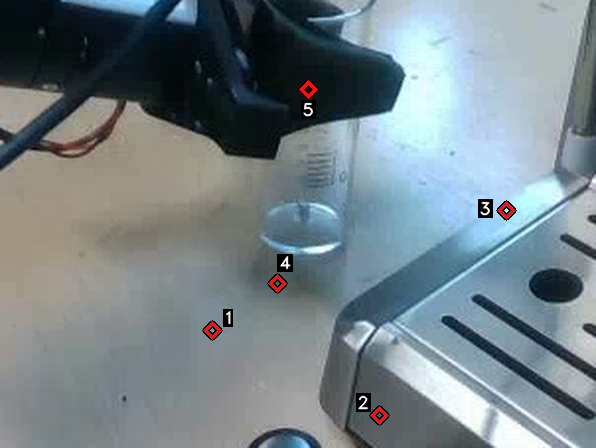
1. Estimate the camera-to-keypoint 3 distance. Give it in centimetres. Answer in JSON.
{"result_cm": 47.0}
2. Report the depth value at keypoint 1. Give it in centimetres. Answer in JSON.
{"result_cm": 50.7}
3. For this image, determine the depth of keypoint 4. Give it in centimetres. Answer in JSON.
{"result_cm": 52.8}
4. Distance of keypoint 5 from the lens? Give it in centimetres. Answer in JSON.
{"result_cm": 45.5}
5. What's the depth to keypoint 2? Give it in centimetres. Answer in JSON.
{"result_cm": 42.0}
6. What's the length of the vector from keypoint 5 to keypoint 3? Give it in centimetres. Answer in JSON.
{"result_cm": 9.1}
